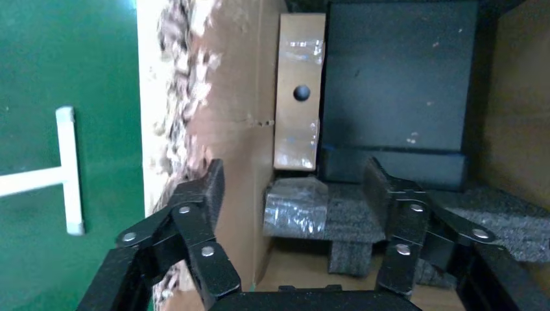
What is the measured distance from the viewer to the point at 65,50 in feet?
1.19

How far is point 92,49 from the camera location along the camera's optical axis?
1.181 feet

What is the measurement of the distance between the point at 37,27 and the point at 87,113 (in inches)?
4.87

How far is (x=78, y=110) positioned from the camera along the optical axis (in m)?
0.37

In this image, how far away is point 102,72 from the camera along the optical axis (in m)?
0.36

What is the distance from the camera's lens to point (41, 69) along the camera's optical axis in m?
0.37

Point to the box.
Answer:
(300, 91)

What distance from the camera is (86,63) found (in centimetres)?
36.3

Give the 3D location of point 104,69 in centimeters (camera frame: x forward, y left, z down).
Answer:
(36.3, 22.2, -11.6)

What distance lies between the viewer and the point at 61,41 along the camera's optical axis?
36.1 cm

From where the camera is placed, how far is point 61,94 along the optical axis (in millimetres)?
372

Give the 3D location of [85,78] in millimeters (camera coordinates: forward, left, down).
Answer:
(367, 250, -105)
